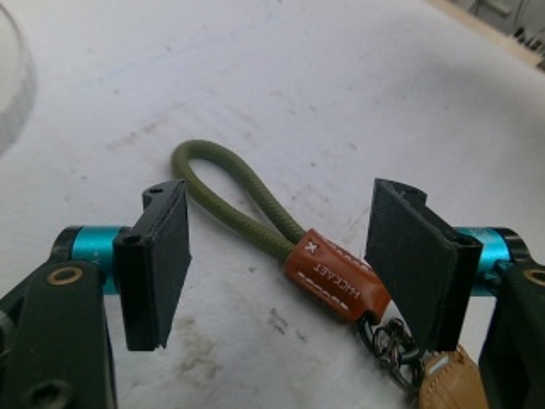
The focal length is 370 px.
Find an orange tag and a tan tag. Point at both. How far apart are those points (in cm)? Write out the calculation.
Orange tag: at (336, 276), depth ~ 13.4 cm
Tan tag: at (450, 389), depth ~ 12.2 cm
Difference in the image plane ~ 5.0 cm
Depth difference = 13.4 - 12.2 = 1.2 cm
Distance = sqrt(difference in the image plane**2 + depth difference**2) = sqrt(5.0**2 + 1.2**2) = 5.1 cm
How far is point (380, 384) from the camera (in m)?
0.128
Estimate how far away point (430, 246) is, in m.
0.077
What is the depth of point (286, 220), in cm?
15.0
